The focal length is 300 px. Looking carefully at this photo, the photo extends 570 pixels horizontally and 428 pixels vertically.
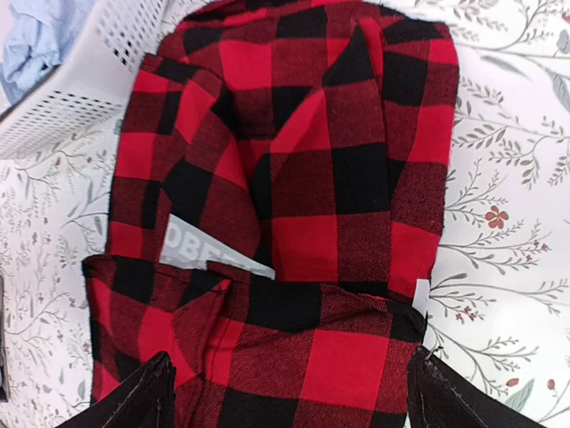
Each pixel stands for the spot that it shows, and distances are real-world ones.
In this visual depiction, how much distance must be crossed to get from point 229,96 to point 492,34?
0.200 metres

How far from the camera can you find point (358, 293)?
0.153 meters

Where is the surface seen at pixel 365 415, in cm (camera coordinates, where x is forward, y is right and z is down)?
(12.4, 3.9, 10.0)

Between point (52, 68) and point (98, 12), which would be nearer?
point (98, 12)

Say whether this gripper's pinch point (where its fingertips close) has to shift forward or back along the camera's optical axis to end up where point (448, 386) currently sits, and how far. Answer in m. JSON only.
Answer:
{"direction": "back", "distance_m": 0.030}

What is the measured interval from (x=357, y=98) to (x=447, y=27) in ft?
0.315

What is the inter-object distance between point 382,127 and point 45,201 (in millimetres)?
386

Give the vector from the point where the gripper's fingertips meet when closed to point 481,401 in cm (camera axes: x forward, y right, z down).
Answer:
(-3.9, 4.7, -0.6)

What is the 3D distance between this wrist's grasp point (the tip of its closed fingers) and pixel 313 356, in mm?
50

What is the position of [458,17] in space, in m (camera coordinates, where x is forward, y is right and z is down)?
(0.173, 0.131, -0.149)

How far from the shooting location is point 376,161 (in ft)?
0.531

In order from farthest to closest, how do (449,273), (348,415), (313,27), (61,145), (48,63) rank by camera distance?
(61,145)
(48,63)
(313,27)
(449,273)
(348,415)

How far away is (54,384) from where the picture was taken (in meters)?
0.254

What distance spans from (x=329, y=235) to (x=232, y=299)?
63 millimetres

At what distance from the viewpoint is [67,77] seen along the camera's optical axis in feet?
0.511

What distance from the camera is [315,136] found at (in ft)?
0.552

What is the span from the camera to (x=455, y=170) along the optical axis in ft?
0.532

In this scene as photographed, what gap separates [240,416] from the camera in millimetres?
136

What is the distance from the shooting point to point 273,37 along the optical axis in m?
0.188

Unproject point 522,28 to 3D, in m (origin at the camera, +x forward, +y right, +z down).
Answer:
(0.154, 0.182, -0.142)

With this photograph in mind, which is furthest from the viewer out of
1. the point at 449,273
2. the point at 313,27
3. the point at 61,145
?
the point at 61,145

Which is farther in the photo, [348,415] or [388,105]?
[388,105]

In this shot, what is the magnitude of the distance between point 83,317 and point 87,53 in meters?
0.241

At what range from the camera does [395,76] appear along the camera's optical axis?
17.0 cm

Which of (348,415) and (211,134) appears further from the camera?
(211,134)

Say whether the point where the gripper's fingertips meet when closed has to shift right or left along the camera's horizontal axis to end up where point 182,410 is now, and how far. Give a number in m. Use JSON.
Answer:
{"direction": "left", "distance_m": 0.062}
